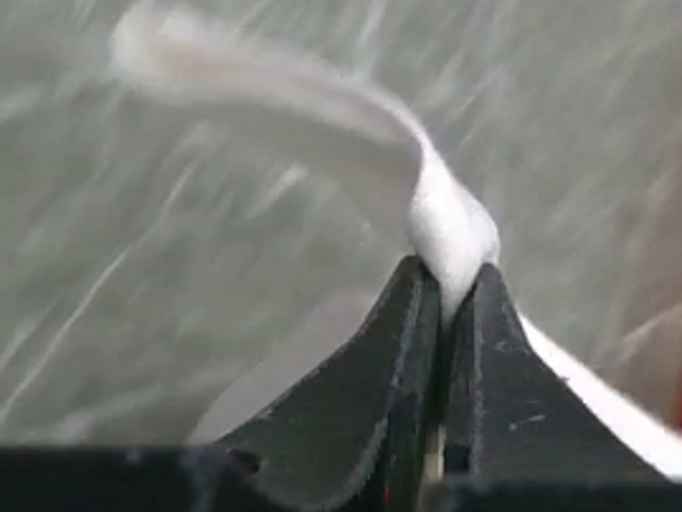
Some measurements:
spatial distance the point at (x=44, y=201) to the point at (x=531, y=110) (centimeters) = 31
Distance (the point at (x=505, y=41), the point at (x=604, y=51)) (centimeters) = 10
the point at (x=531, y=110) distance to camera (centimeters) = 61
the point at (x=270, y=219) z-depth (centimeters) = 49
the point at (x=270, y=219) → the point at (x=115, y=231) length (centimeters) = 8
